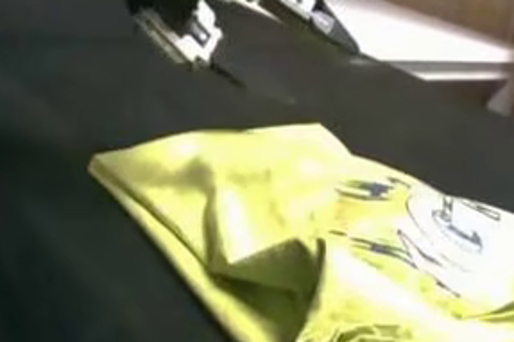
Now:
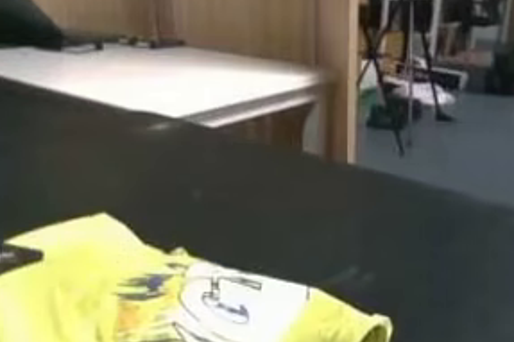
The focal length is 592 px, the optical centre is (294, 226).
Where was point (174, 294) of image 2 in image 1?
[401, 202]
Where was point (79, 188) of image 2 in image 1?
[279, 102]
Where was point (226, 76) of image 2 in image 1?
[422, 33]
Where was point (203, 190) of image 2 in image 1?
[404, 128]
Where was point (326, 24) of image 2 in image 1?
out of view
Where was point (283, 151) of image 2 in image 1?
[489, 112]
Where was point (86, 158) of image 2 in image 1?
[287, 72]
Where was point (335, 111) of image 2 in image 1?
out of view
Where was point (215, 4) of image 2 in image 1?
out of view
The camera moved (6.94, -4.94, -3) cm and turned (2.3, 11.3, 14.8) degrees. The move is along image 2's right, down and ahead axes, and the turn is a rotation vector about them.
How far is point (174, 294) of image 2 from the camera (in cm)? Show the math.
In image 1: (401, 202)
Lens distortion: small
Without the rotation = (401, 202) rotated by (-2.3, -11.3, -14.8) degrees = (278, 215)
Parallax in x = 278 - 174 = 104 px
Pixels from centre = 278 - 294 = -16 px
Depth = (focal length × move right - pixels from centre × move ahead) / parallax = (592 × 6.94 - (-16) × (-3)) / 104 = (4108.48 - 48) / 104 = 4060.48 / 104 = 39.0 cm
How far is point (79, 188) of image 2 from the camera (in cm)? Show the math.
In image 1: (279, 102)
Lens distortion: small
Without the rotation = (279, 102) rotated by (-2.3, -11.3, -14.8) degrees = (133, 146)
Parallax in x = 133 - 79 = 54 px
Pixels from centre = 133 - 294 = -161 px
Depth = (focal length × move right - pixels from centre × move ahead) / parallax = (592 × 6.94 - (-161) × (-3)) / 54 = (4108.48 - 483) / 54 = 3625.48 / 54 = 67.1 cm
